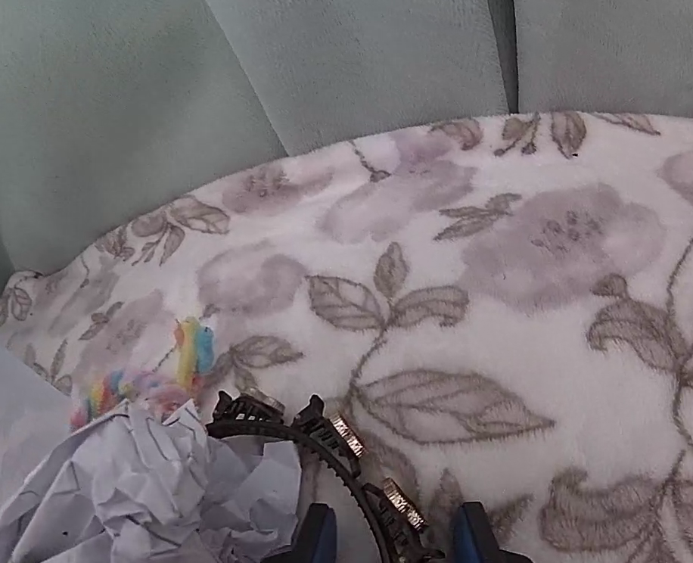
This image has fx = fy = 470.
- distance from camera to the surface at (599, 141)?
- 182 mm
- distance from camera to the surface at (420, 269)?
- 171 mm
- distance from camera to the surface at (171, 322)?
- 214 mm
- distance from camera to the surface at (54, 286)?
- 323 mm
